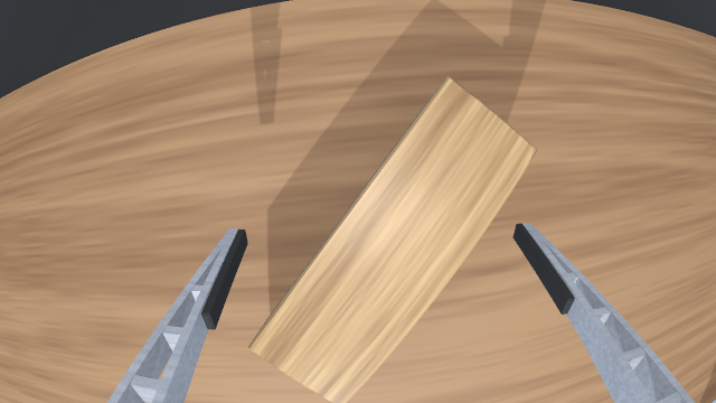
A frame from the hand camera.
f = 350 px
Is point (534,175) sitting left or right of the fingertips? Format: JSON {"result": "right"}
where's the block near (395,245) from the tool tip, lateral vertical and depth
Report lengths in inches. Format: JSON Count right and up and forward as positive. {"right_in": 0.1, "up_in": -0.1, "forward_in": -0.1}
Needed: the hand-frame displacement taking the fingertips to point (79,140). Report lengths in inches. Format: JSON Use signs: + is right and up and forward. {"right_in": -5.6, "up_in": 0.8, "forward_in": 1.9}
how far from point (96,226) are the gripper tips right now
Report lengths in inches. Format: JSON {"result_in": 5.3}
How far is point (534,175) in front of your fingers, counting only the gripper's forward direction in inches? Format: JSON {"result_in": 1.4}
